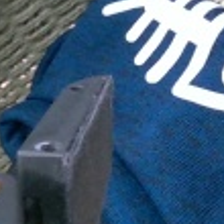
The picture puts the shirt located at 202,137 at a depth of 9 in.
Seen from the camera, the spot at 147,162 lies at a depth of 9 in.
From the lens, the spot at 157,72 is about 11 in away.
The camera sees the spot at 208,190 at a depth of 8 in.
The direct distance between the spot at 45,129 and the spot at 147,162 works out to 6 in.
